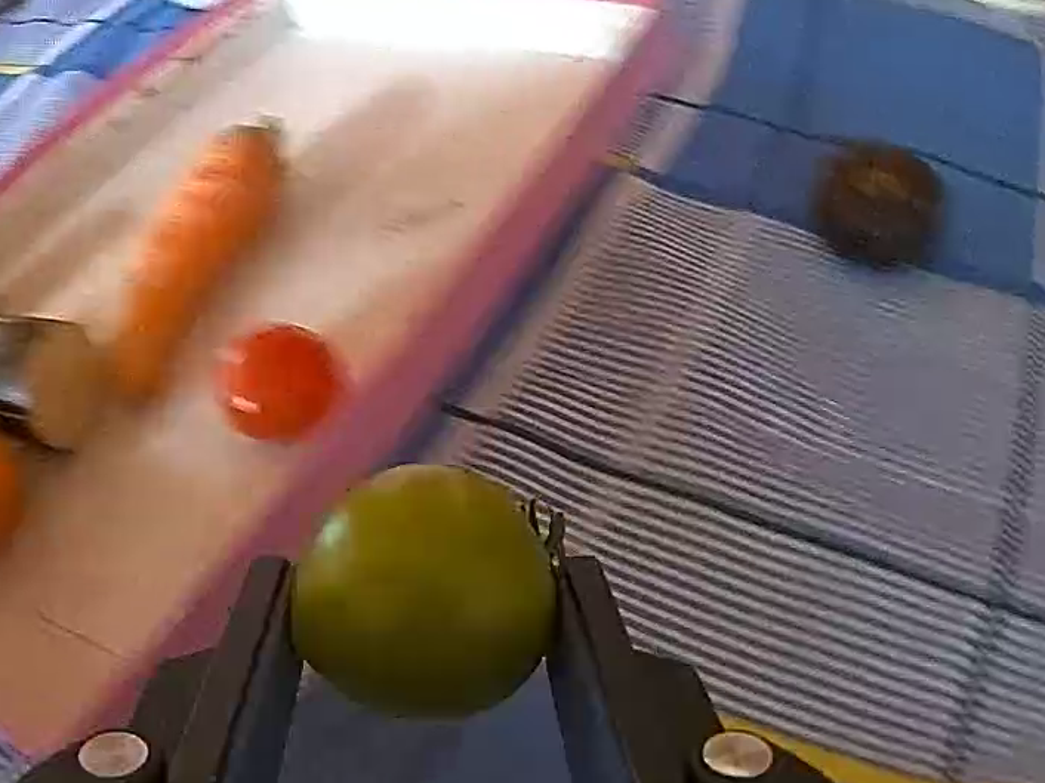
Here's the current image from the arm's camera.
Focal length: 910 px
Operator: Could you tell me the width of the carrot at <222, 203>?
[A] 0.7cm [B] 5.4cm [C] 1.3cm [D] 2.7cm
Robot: [D] 2.7cm
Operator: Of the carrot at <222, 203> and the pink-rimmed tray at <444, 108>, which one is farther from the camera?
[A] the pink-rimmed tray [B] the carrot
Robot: [A] the pink-rimmed tray
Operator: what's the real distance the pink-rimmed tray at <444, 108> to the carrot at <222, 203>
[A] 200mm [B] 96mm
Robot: [B] 96mm
